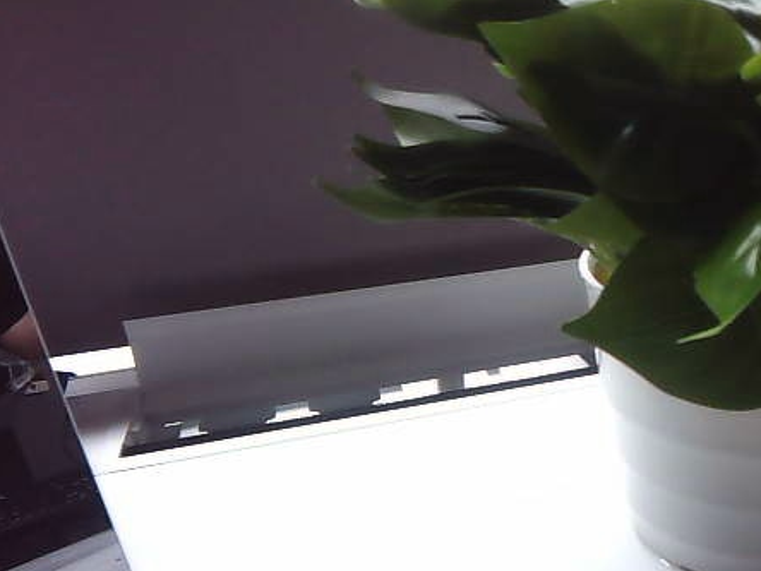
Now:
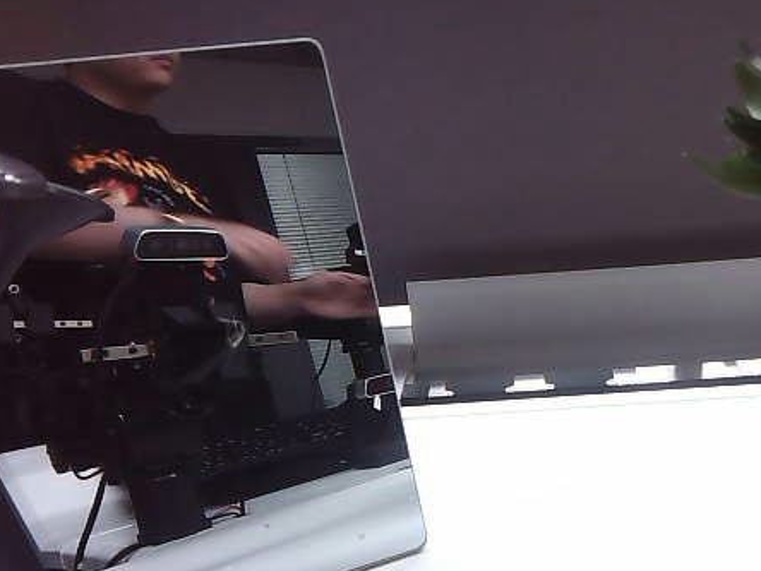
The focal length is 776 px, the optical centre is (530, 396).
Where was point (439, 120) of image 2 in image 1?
[140, 148]
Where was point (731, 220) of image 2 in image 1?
[463, 235]
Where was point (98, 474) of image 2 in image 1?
out of view
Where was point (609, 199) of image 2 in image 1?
[339, 221]
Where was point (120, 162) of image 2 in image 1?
out of view
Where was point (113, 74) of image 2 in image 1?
out of view
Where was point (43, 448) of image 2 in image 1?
out of view
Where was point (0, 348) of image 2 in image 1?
out of view
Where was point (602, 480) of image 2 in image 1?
[341, 507]
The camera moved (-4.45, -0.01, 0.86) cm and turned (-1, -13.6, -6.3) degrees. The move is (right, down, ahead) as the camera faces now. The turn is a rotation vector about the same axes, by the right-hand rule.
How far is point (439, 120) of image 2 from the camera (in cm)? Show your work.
Match in image 1: (140, 148)
Lens distortion: small
With the camera's turn undone = (140, 148) rotated by (1, 13.6, 6.3) degrees = (375, 125)
Shift in x = 375 - 439 = -64 px
Pixels from centre = 375 - 530 = -155 px
Depth = (focal length * move right - pixels from centre * move ahead) / shift = (776 * (-4.45) - (-155) * 0.86) / (-64) = (-3453.2 - (-133.3)) / (-64) = -3319.9 / (-64) = 51.9 cm
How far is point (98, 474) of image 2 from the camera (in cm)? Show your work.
Match in image 1: out of view, so can't triangulate
Estimated depth ~ 30.1 cm
